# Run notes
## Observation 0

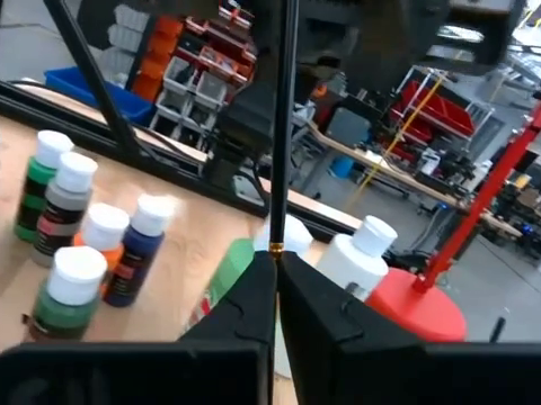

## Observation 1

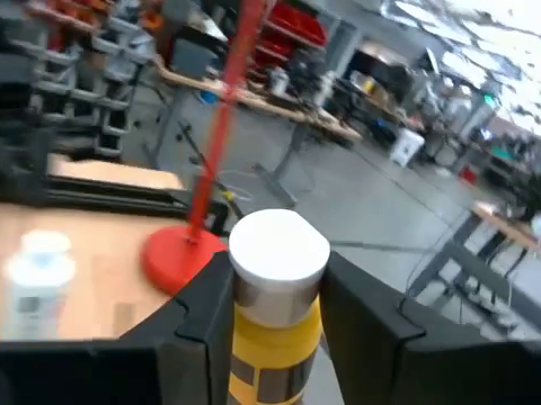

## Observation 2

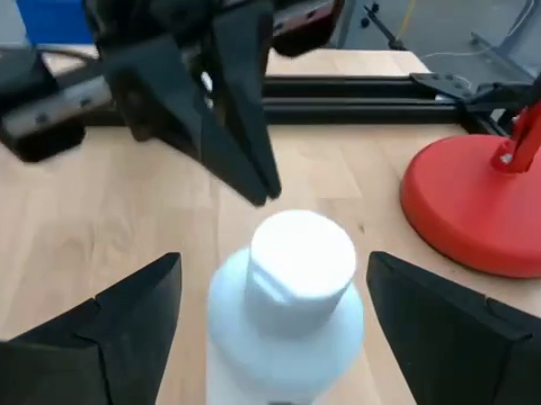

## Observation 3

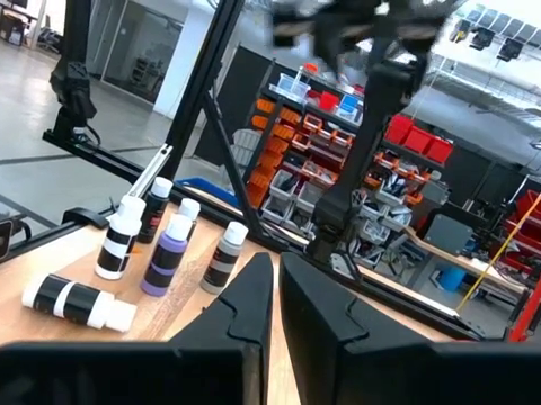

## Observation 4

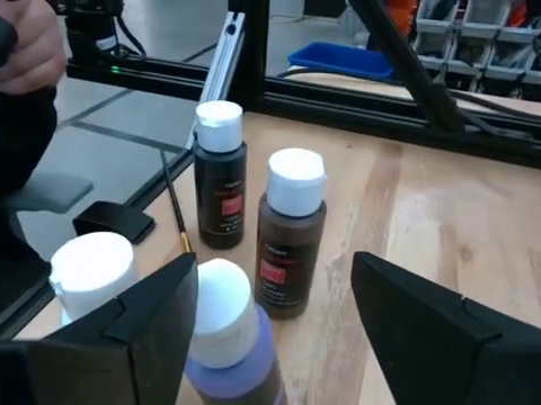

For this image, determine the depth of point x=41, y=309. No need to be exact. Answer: Roughly 207 mm
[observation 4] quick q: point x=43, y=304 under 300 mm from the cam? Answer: Yes
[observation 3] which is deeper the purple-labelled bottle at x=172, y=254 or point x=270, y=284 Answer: The purple-labelled bottle at x=172, y=254
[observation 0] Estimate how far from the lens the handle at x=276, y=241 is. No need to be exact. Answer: Roughly 112 mm
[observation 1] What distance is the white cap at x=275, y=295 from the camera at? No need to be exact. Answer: Roughly 90 mm
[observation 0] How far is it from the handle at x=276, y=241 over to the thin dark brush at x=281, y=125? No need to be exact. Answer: Roughly 35 mm
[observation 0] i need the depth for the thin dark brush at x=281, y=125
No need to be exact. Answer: Roughly 108 mm
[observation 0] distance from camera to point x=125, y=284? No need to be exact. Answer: Roughly 290 mm
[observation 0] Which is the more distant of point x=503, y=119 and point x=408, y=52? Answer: Point x=503, y=119
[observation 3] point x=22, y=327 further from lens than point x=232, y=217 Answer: No
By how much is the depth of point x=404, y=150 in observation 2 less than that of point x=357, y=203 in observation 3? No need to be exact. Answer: 310 mm
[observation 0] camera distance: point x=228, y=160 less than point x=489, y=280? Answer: Yes
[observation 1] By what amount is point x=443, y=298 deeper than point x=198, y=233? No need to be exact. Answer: Roughly 2368 mm
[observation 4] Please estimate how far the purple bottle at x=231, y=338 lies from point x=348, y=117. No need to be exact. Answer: Roughly 341 mm
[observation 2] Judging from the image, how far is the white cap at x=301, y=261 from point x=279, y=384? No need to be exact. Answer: Roughly 37 mm
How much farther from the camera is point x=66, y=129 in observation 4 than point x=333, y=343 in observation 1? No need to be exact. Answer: 1961 mm
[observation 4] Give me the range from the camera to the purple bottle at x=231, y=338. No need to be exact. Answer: Roughly 106 mm
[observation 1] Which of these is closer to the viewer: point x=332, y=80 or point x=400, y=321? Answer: Point x=400, y=321
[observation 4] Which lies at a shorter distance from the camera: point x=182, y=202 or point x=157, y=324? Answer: Point x=157, y=324
